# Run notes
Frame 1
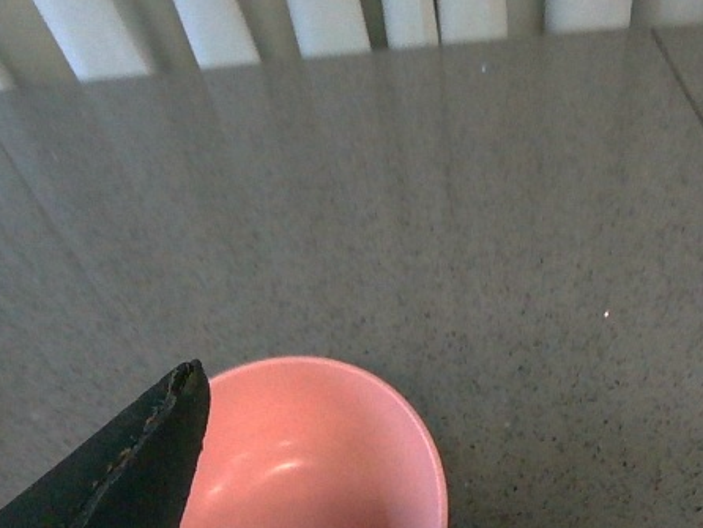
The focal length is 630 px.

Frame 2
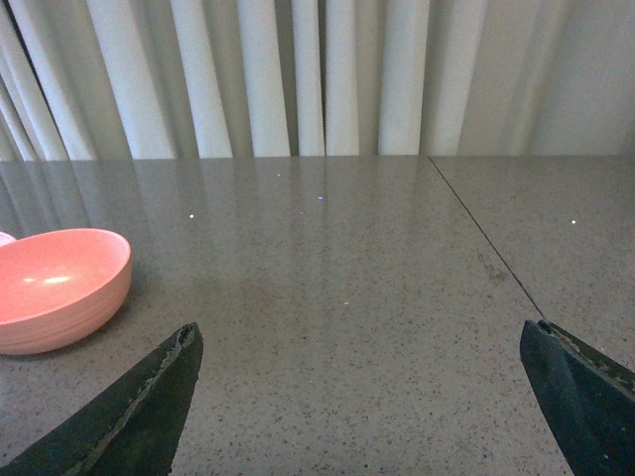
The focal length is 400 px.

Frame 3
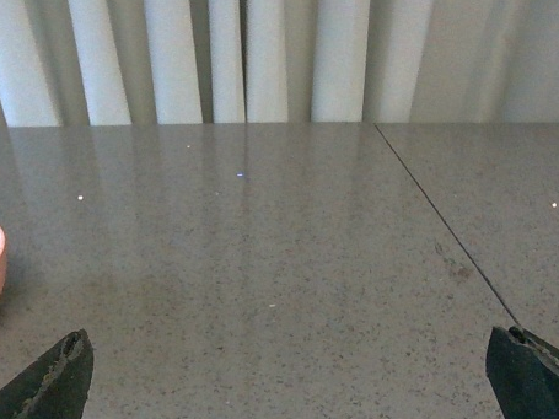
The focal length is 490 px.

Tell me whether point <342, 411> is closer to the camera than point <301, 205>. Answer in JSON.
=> {"value": true}
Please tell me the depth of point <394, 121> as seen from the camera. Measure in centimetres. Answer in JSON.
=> {"value_cm": 75}
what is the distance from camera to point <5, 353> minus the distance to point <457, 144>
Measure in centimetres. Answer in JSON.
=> {"value_cm": -36}
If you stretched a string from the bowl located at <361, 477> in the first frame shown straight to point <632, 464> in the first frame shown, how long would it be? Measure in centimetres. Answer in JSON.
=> {"value_cm": 12}
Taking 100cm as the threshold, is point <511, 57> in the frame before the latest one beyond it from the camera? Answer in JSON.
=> {"value": false}
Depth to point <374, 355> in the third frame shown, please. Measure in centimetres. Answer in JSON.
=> {"value_cm": 31}
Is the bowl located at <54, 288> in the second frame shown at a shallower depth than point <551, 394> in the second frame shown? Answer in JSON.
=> {"value": false}
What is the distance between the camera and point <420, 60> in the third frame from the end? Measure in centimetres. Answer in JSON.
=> {"value_cm": 56}
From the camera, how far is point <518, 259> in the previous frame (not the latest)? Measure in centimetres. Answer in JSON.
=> {"value_cm": 42}
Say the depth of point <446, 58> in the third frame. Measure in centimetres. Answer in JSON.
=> {"value_cm": 73}
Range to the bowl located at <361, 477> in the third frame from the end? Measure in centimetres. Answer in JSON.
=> {"value_cm": 30}
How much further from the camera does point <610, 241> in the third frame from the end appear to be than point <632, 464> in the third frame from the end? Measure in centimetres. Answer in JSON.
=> {"value_cm": 9}
